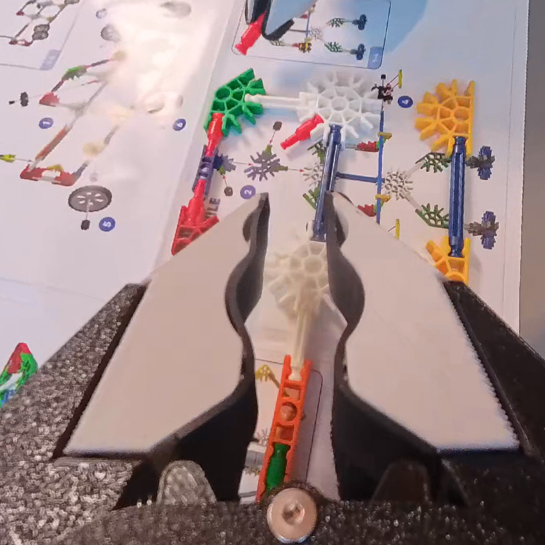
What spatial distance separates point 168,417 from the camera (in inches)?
2.79

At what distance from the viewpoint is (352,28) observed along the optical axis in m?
0.20

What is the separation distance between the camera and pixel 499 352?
7.7 cm

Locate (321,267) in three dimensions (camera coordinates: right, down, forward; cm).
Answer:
(2.1, -0.3, 17.0)

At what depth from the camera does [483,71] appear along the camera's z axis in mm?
185

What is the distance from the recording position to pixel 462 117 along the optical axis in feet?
0.59

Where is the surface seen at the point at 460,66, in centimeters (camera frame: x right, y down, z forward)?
(9.0, -9.7, 18.7)

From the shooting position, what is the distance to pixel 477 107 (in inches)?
7.11

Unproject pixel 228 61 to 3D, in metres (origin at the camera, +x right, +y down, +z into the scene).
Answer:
(-0.020, -0.105, 0.206)

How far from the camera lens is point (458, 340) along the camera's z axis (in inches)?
3.15

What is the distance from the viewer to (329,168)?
178 mm

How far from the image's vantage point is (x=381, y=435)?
0.228ft
